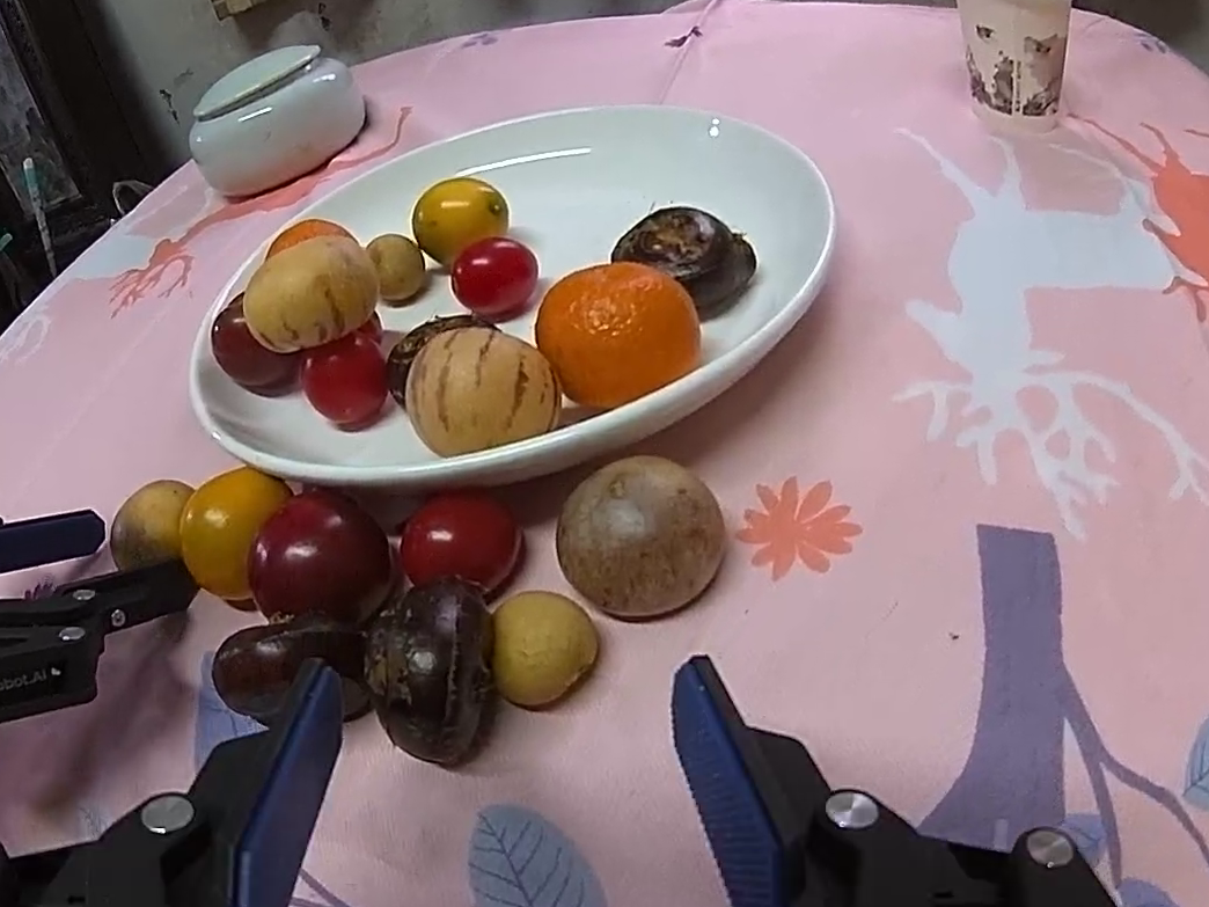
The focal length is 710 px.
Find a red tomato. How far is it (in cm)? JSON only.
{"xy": [464, 534], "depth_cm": 18.1}
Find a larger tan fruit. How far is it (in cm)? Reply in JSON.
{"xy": [477, 387], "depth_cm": 17.3}
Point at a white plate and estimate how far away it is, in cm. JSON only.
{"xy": [580, 173], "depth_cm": 31.9}
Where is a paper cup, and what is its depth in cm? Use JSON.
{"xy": [1012, 11], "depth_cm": 21.9}
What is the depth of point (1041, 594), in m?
0.141
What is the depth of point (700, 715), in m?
0.105
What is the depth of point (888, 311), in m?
0.218
